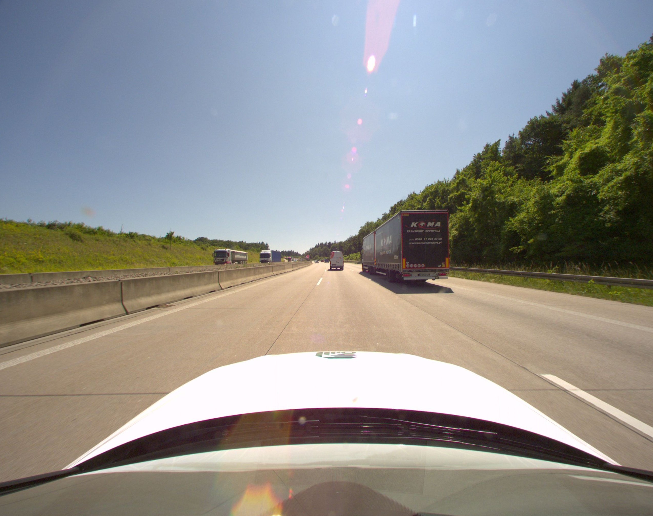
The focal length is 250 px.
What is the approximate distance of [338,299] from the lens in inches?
375

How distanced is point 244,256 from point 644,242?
53.1 m

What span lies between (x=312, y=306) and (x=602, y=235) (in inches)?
608

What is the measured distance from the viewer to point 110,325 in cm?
619

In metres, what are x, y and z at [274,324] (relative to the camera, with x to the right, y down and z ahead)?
(-1.23, 1.58, 5.97)

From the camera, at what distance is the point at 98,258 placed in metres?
32.6

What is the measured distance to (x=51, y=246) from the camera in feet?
96.0

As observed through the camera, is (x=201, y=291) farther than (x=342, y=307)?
Yes

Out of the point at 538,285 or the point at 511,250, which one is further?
the point at 511,250

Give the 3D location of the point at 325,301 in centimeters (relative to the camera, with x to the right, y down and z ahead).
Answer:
(-2, 161, 935)

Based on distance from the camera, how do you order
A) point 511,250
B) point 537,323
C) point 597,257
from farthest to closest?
point 511,250, point 597,257, point 537,323

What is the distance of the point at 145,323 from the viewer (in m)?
6.37

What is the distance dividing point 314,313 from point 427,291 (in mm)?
6767

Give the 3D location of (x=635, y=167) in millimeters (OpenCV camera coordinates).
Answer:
(13824, -3996, 10726)

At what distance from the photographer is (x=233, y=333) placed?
5305 millimetres

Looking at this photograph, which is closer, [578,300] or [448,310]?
[448,310]

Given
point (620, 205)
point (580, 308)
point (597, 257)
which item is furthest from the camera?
point (597, 257)

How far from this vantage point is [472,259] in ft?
80.9

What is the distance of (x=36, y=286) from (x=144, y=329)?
3.47 meters

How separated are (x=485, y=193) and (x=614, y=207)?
37.1 feet

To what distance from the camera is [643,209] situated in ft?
35.0

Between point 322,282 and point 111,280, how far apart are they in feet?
37.0

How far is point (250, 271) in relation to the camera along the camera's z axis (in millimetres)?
18523
